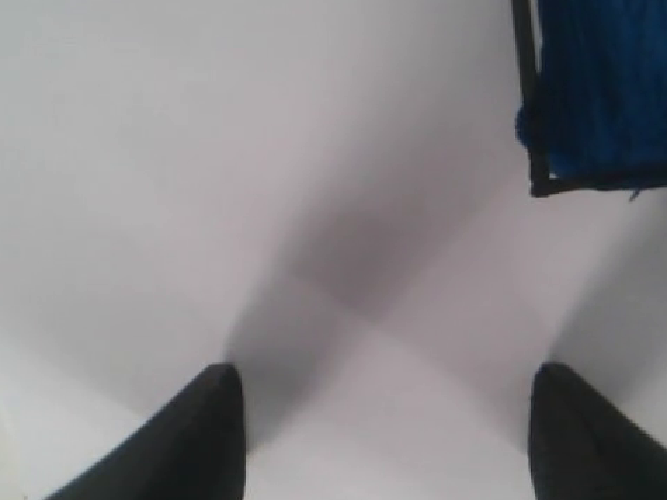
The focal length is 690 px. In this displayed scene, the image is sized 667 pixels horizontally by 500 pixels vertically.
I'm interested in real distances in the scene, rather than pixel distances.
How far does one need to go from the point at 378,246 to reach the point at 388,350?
0.060 ft

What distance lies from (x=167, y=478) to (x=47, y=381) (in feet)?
0.15

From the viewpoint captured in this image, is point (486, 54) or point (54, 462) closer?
point (486, 54)

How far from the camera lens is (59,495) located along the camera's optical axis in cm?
8.2

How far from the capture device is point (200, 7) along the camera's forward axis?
109 mm

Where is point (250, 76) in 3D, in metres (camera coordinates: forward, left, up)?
(0.111, 0.013, 0.028)

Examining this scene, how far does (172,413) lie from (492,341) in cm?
5.3

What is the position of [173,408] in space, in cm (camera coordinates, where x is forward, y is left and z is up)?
(10.1, 2.3, -2.2)

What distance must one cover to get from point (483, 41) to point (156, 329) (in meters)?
0.07

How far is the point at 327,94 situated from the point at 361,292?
0.110 ft

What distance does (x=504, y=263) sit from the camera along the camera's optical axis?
4.50 inches

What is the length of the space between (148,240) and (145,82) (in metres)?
0.03

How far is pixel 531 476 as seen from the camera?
0.404 ft

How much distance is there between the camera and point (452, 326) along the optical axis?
117 millimetres

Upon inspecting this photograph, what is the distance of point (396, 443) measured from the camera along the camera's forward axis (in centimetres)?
12.3

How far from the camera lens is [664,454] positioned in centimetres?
8.5

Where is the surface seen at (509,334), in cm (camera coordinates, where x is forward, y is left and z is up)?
(11.7, -3.0, -1.5)

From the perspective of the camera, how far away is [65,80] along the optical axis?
11.3 centimetres

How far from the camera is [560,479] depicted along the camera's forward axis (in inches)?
4.14
